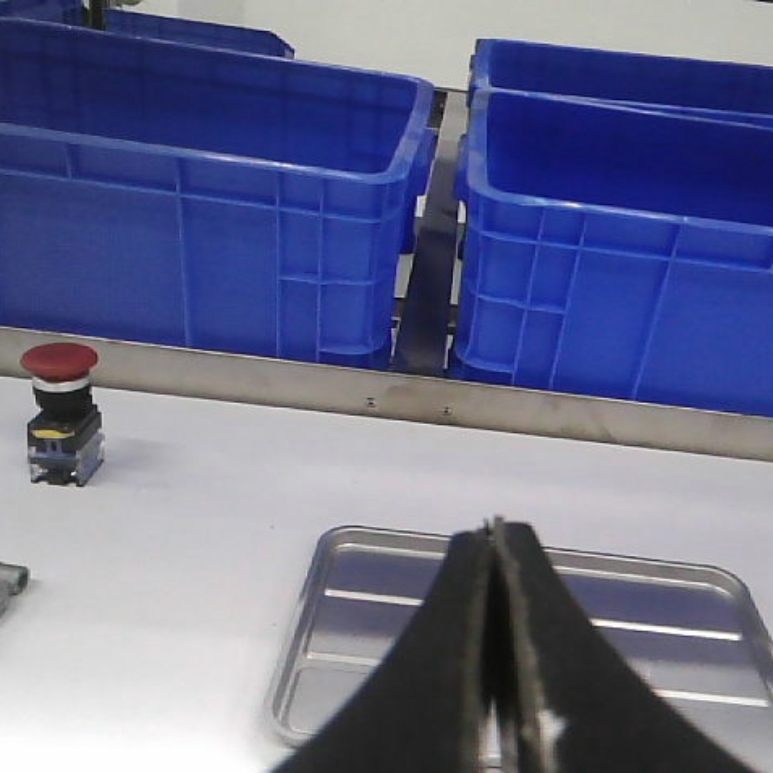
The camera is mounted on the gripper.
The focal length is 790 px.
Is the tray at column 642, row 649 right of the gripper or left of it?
right
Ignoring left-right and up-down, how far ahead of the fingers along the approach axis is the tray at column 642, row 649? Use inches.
9.0 inches
